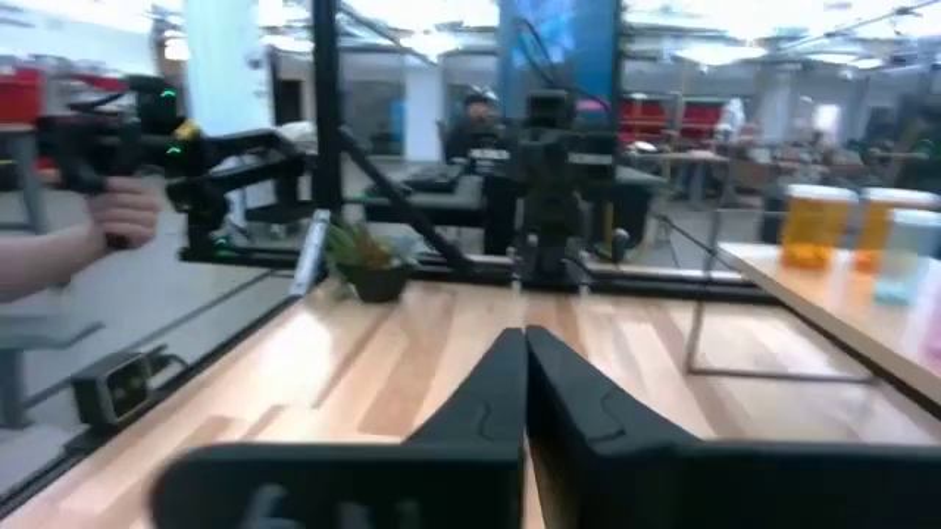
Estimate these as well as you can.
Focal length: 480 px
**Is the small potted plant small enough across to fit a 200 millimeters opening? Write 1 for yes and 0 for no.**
1

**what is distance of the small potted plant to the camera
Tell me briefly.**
Looks like 651 millimeters.

